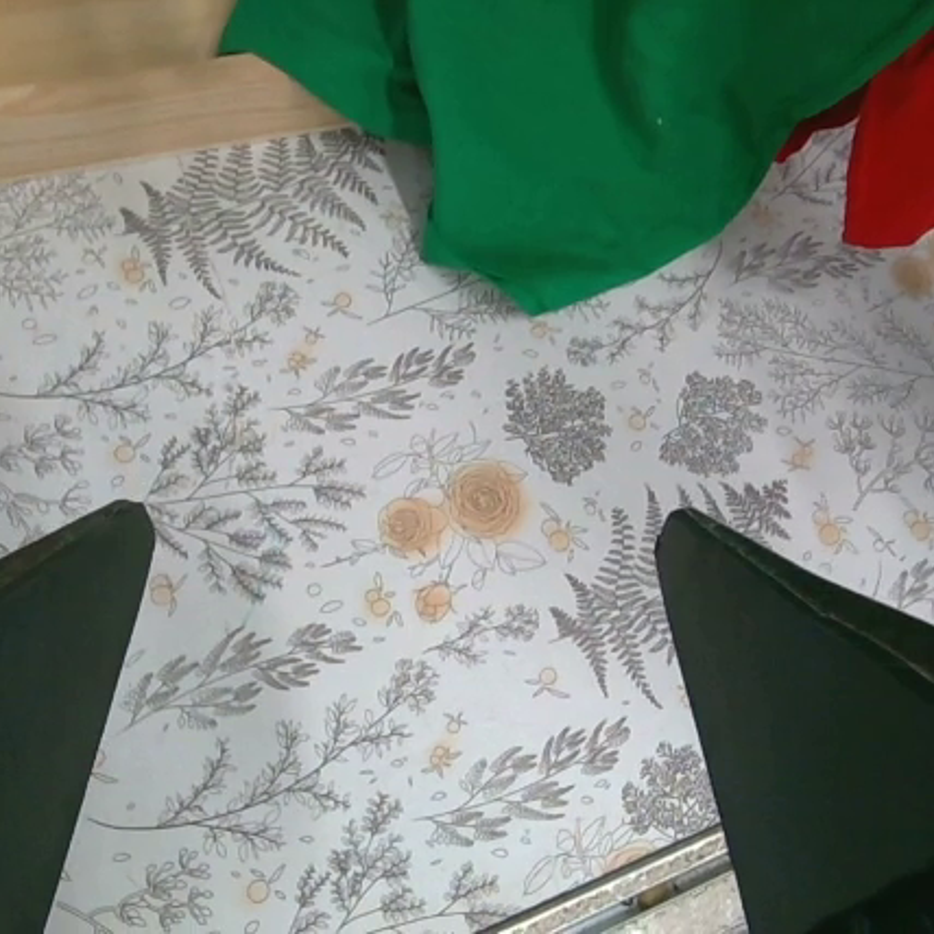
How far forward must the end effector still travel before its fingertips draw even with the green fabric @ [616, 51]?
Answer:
35.5 centimetres.
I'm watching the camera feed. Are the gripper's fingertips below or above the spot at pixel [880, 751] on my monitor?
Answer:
Above.
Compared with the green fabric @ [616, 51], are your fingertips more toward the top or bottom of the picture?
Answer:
Bottom.
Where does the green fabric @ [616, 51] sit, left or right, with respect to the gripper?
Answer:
Right.
